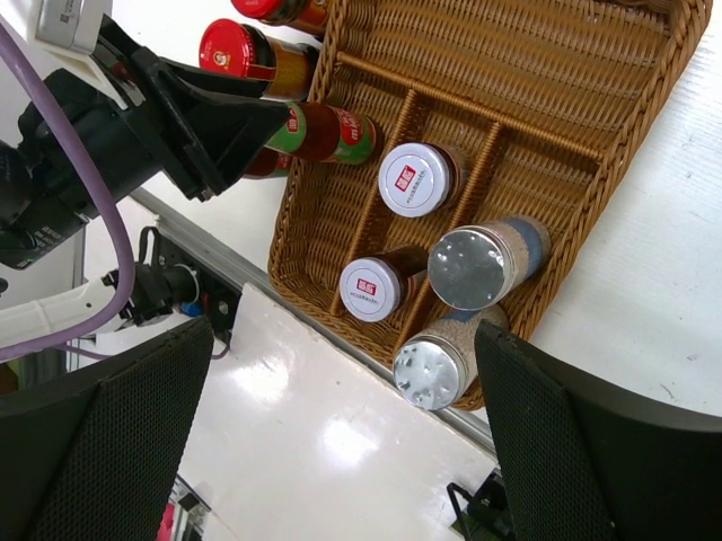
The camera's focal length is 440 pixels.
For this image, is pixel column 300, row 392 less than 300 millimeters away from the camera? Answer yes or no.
No.

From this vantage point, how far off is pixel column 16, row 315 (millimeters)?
475 millimeters.

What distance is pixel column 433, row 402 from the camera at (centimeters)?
That's 33.9 centimeters.

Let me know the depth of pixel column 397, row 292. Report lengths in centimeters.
About 40.5 centimeters from the camera.

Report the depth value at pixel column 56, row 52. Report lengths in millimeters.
I'd say 203 millimeters.

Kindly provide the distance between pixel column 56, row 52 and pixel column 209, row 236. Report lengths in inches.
roughly 18.7 inches

